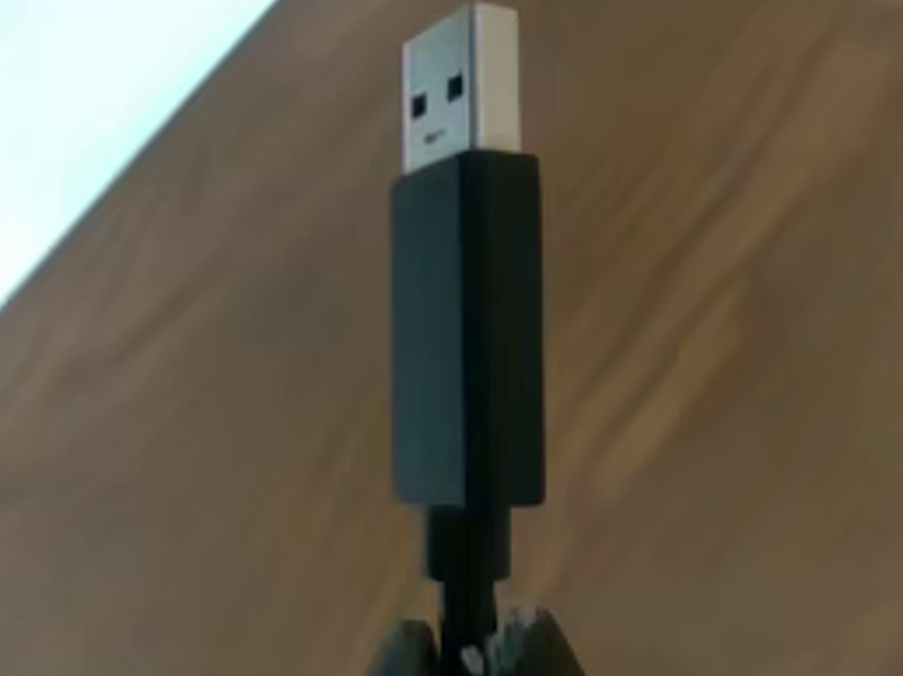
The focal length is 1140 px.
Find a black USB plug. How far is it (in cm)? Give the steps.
Pixel: (467, 190)
Edge pixels: (393, 329), (540, 329)
Span in the image = 540 - 393 = 147 px
Real span ≈ 1.3 cm
Distance = focal length · real span / span in the image = 1140 · 1.3 / 147 = 10.1 cm
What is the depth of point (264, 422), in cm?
54.9
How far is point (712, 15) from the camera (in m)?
0.570
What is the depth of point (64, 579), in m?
0.546
